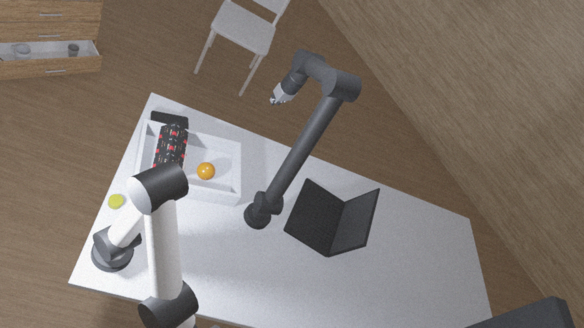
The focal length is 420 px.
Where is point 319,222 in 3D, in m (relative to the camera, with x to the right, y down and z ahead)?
(0.113, 0.243, 1.747)

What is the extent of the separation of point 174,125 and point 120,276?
545mm

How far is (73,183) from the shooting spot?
231.8 cm

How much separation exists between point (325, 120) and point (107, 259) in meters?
0.747

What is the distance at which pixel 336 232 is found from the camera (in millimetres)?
1746

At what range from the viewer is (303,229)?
5.543 ft

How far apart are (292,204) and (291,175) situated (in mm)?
363

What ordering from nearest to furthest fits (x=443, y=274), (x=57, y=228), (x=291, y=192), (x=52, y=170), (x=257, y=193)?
1. (x=257, y=193)
2. (x=291, y=192)
3. (x=443, y=274)
4. (x=57, y=228)
5. (x=52, y=170)

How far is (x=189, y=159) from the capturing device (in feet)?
5.358

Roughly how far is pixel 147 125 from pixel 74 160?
43.09 inches

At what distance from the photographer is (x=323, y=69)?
50.43 inches

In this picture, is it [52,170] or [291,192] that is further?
[52,170]

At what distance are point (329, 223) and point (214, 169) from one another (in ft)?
1.774

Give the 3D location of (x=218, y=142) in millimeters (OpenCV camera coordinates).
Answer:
(-292, -87, 1672)

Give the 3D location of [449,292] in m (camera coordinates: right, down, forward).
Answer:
(0.709, 0.580, 1.891)

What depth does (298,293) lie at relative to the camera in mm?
1530

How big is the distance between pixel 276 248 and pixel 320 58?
71.9cm

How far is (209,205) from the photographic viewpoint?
1.561 m

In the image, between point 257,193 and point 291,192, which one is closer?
point 257,193

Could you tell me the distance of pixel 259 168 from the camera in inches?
69.95

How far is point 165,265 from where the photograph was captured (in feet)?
3.025

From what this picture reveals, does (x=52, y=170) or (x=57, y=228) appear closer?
(x=57, y=228)

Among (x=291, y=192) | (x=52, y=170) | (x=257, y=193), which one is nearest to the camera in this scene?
(x=257, y=193)
